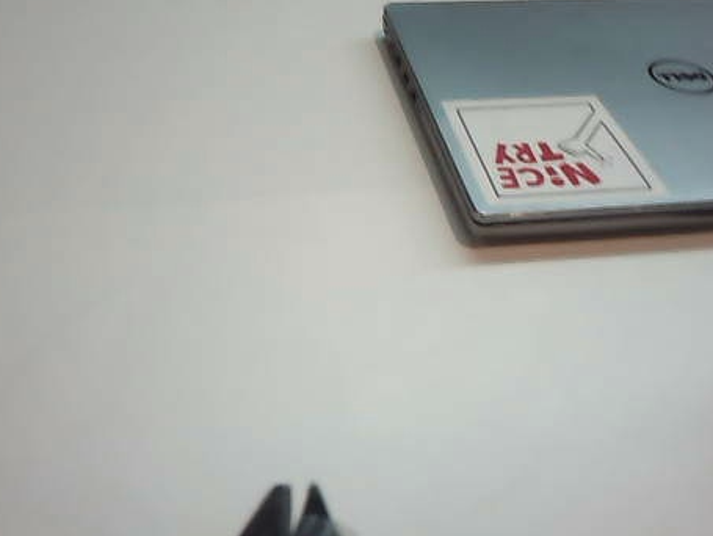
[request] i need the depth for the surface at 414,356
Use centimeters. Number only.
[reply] 28.0
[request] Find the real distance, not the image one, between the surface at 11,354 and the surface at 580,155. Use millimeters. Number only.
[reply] 269
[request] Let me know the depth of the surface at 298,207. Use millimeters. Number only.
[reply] 343
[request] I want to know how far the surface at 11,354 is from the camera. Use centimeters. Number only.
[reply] 26.9
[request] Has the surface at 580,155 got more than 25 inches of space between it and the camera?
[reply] no
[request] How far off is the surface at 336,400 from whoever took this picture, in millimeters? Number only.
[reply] 263
